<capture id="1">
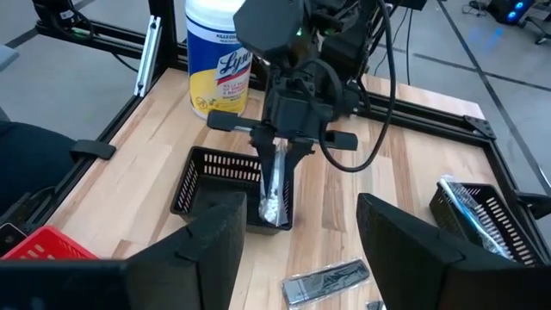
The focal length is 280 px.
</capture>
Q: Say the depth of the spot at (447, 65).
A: 2.78 m
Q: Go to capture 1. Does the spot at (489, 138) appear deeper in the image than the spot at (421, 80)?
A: No
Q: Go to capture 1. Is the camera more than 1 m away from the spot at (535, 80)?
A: Yes
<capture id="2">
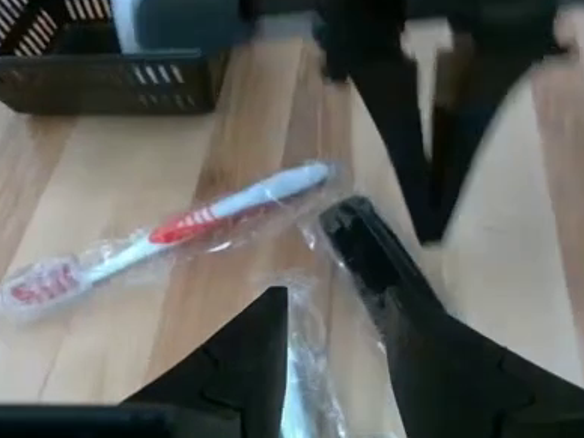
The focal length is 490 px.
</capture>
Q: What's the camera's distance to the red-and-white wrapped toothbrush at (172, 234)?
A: 0.23 m
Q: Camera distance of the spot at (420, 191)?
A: 0.17 m
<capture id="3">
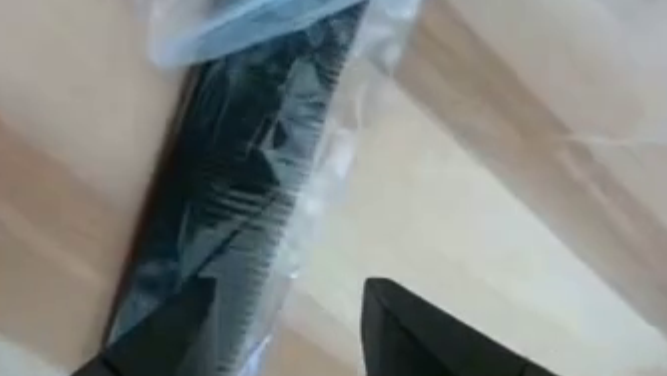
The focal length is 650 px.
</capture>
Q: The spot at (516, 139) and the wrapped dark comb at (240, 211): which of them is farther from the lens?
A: The spot at (516, 139)
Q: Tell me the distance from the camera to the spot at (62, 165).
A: 0.12 m
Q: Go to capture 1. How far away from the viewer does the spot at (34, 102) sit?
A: 1.52 m
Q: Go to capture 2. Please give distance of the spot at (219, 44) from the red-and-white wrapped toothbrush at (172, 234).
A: 0.11 m
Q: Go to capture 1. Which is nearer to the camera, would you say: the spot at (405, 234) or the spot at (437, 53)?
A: The spot at (405, 234)
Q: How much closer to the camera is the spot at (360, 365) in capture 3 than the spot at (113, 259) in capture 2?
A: 0.07 m
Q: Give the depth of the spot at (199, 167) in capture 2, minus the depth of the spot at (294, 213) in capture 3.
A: 0.13 m
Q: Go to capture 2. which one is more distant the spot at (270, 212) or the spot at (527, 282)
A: The spot at (270, 212)
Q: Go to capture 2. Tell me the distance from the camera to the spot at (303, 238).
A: 0.23 m
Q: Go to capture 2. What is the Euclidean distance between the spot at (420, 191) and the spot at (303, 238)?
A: 0.07 m
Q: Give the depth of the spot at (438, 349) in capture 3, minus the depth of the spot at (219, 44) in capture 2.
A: -0.06 m
